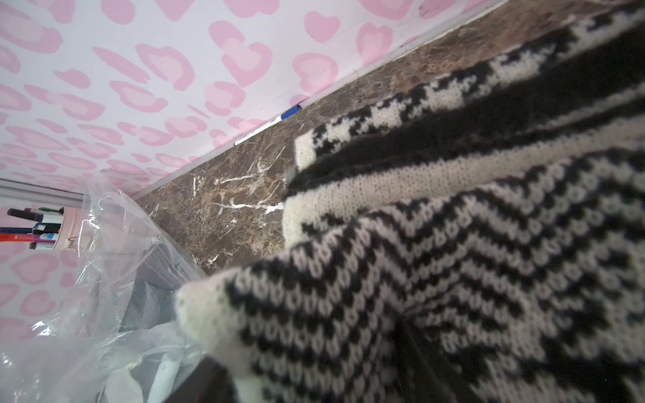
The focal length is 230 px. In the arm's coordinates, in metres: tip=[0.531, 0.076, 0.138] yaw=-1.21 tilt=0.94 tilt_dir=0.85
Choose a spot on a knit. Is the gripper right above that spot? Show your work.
Knit: pixel (464, 217)
Where the gripper would land: (400, 308)
Offset right in the picture ≈ 0.058 m
Offset up in the picture ≈ 0.039 m
Picture right, in the arm's axes = (cos(yaw), sin(yaw)) = (cos(-1.21), sin(-1.21)) = (0.353, -0.936)
Picture up, in the arm's axes = (-sin(yaw), cos(yaw)) = (0.936, 0.353)
Move = offset right × picture right + offset up × picture up = 0.058 × (0.353, -0.936) + 0.039 × (0.936, 0.353) = (0.057, -0.041) m
New position = tip + move = (0.531, 0.076) + (0.057, -0.041) = (0.588, 0.035) m
Length of the move = √(0.057² + (-0.041)²) = 0.070 m
Lined up (within 0.02 m)? 0.070 ≥ 0.02, so no
